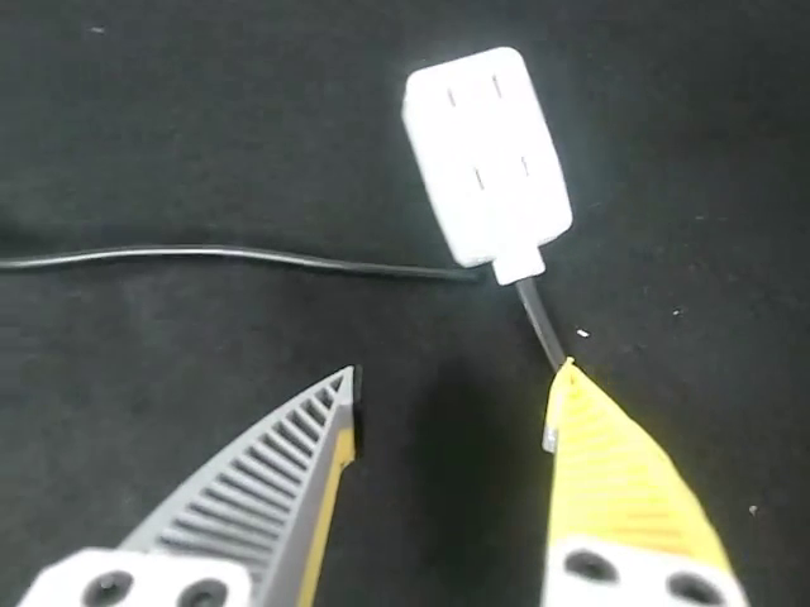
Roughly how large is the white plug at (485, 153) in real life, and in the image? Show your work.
Physical size ≈ 5.4 cm
Opposite edges: (455, 61), (526, 277)
Size in the image = √((526 − 455)² + (277 − 61)²) = 227 px
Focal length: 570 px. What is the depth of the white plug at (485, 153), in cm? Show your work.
Distance = focal length × physical size / size in the image = 570 × 5.4 / 227 = 13.6 cm
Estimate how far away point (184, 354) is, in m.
0.147
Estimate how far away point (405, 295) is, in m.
0.150
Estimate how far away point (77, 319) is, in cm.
14.9
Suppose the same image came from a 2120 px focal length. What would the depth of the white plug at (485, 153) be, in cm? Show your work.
Distance = focal length × physical size / size in the image = 2120 × 5.4 / 227 = 50.4 cm
